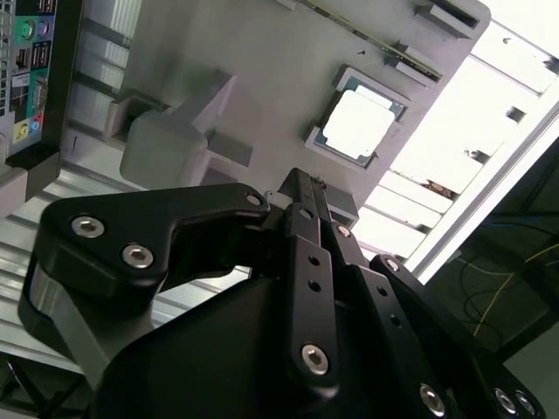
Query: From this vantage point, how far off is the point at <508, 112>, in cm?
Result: About 26.8 centimeters.
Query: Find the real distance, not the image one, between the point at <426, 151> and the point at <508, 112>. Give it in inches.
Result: I'd say 2.6 inches.
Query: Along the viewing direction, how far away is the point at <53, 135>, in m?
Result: 0.267 meters or so.
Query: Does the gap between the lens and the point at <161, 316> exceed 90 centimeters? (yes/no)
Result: no
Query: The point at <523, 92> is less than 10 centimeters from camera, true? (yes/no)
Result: no
